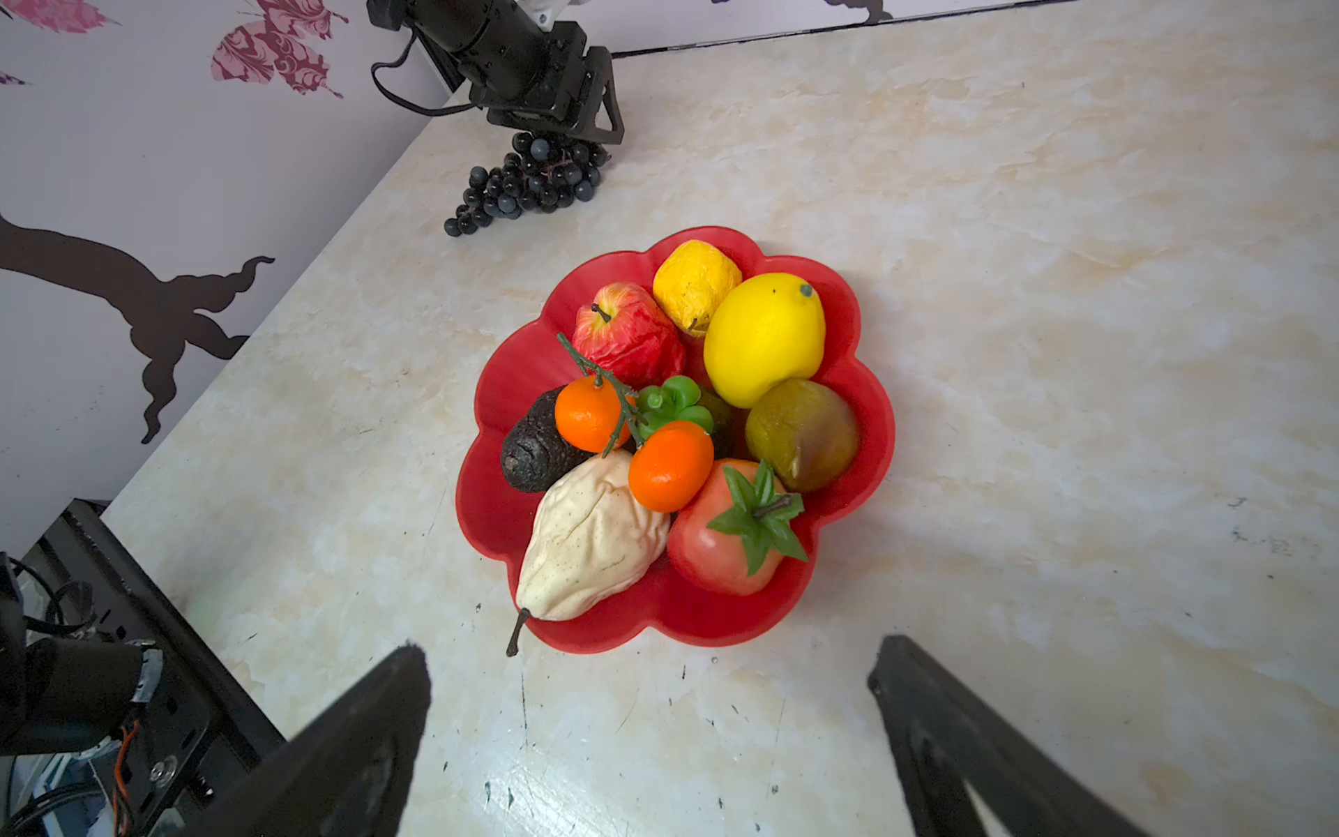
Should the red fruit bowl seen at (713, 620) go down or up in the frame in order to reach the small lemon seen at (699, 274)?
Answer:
up
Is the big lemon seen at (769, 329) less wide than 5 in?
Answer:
yes
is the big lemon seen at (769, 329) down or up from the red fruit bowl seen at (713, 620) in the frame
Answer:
up
